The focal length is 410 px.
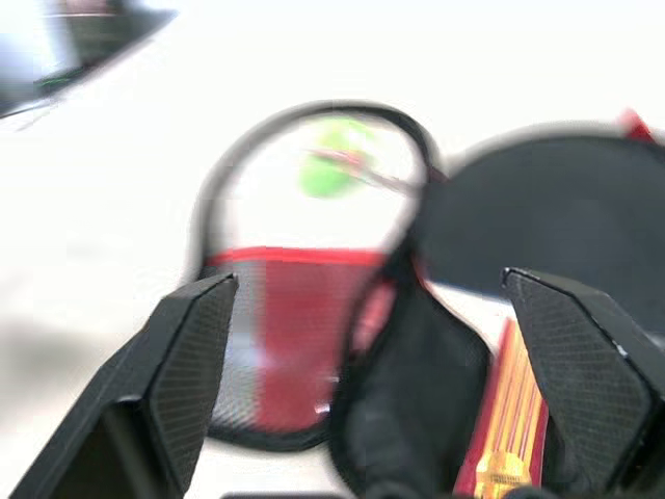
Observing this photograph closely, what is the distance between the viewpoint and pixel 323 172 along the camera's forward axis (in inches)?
12.61

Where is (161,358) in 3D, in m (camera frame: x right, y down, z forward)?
(-0.026, 0.017, 0.065)

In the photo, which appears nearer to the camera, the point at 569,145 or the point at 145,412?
the point at 145,412

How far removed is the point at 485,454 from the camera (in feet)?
0.570

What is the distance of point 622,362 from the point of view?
0.208ft

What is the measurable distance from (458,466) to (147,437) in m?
0.155

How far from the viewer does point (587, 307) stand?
7.4 cm

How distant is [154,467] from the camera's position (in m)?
0.065

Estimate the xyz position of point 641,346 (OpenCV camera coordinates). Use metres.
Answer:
(0.050, 0.016, 0.065)

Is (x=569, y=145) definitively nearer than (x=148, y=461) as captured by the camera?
No

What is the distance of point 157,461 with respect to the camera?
6.4 cm

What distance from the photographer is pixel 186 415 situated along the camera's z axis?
2.78 inches

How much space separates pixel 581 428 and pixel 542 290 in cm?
2.8

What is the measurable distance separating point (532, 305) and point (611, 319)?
0.022 meters

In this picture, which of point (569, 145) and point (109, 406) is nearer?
point (109, 406)

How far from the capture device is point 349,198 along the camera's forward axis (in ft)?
0.988

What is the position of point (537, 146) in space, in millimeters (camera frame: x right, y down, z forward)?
(151, -74, 289)

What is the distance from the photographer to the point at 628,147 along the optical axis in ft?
0.889
